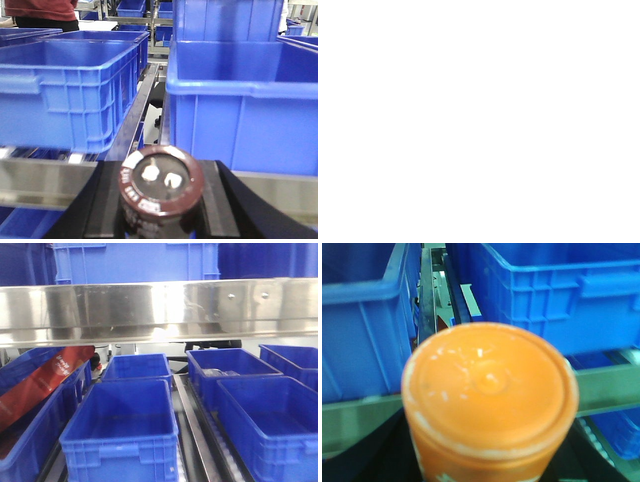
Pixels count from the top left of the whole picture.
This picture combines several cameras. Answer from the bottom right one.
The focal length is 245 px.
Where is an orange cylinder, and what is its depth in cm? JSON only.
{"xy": [488, 387], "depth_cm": 7.9}
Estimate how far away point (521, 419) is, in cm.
7.2
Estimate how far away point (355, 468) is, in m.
0.068
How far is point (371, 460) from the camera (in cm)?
7.3
